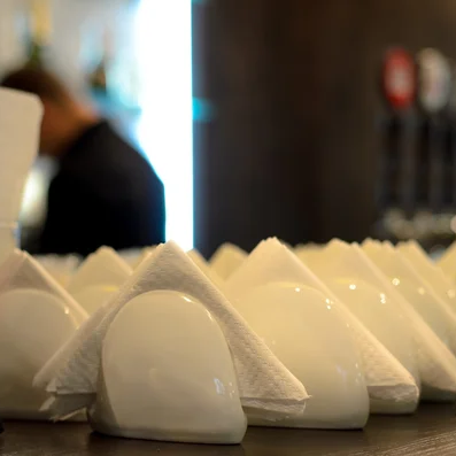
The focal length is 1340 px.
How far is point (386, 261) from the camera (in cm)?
210.6
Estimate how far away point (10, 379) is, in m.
1.923
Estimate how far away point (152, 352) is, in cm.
179.0
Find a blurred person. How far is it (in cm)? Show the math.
Position in the image: (90, 176)
Edges: (30, 68), (129, 247)
Span in the image = √((129 - 30)² + (247 - 68)²) = 205 px
Actual span ≈ 65.0 cm
Distance = focal length × actual span / span in the image = 1340 × 65.0 / 205 = 424.9 cm
